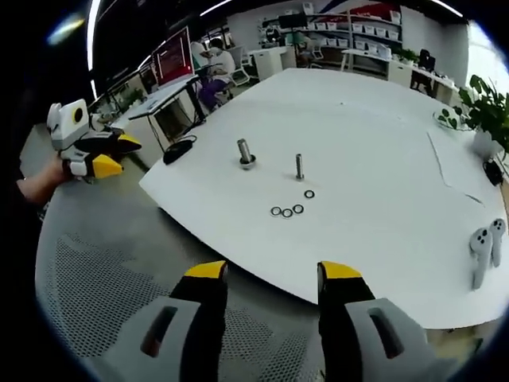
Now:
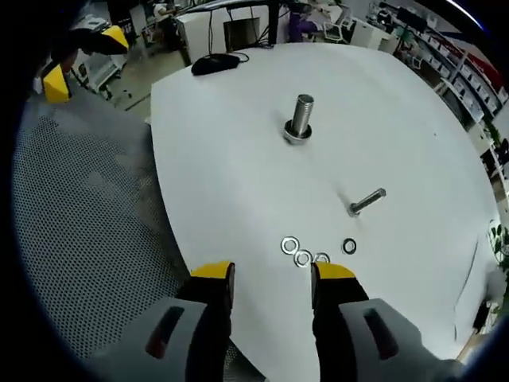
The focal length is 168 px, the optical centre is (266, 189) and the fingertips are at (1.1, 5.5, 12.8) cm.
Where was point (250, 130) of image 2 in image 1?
[223, 175]
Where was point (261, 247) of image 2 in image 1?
[261, 221]
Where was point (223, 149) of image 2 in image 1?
[215, 192]
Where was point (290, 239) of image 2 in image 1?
[274, 209]
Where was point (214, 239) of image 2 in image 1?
[235, 234]
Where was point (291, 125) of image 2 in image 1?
[243, 159]
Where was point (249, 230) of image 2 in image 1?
[250, 218]
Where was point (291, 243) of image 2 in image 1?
[275, 210]
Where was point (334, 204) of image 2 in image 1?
[286, 181]
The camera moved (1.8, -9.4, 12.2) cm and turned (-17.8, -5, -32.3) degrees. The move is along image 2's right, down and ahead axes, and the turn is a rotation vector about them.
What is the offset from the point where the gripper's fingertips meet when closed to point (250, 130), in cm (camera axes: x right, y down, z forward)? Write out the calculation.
Match in image 1: (223, 175)
Lens distortion: too large to triangulate
Depth by eye ≈ 22.2 cm
Right of the camera ≈ -2.1 cm
Down from the camera ≈ -8.3 cm
Offset = (right, down, depth) − fingertips = (-2.1, -8.3, 22.2) − (1.1, 5.5, 12.8) = (-3.2, -13.8, 9.4) cm
Would closing now pinch that exact spot? no
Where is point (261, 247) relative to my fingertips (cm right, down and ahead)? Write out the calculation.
Match in image 1: (261, 221)
Lens distortion: small
With the camera's turn undone = (261, 221) rotated by (17.8, 5, 32.3) degrees = (273, 168)
Parallax in y = 168 − 247 = -79 px
Pixels from centre = 168 − 189 = -21 px
Depth = (focal length × move down − pixels from centre × move ahead) ÷ parallax = (168 × (-9.4) − (-21) × 12.2) ÷ (-79) = (-1579.2 − (-256.2)) ÷ (-79) = -1323 ÷ (-79) = 16.7 cm
Right of the camera ≈ -0.5 cm
Down from the camera ≈ 6.0 cm
Offset = (right, down, depth) − fingertips = (-0.5, 6.0, 16.7) − (1.1, 5.5, 12.8) = (-1.6, 0.5, 3.9) cm
Would closing now pinch that exact spot? no
